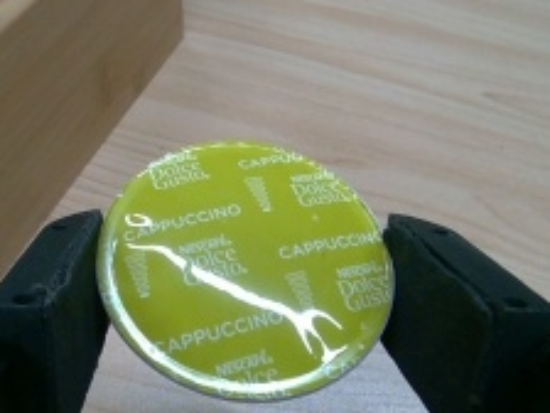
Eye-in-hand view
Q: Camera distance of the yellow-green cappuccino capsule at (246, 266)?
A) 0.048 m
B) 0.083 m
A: B
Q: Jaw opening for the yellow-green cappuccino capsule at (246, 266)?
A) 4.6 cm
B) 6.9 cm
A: A
